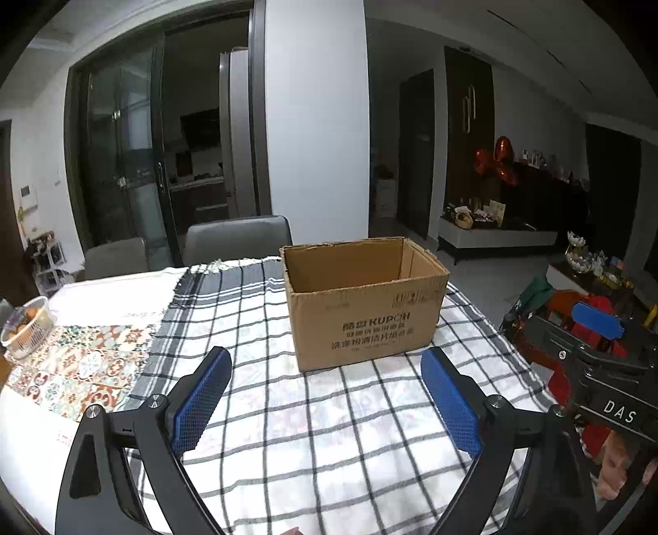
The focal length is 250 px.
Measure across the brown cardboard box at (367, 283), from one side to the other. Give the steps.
Actual size ≈ 20.5 cm
Edge pixels: (362, 240), (377, 357)
Size in the image = √((377 - 362)² + (357 - 240)²) = 118 px
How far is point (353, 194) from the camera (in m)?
1.475
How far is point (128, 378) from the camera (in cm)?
33.4
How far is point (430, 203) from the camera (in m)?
2.677
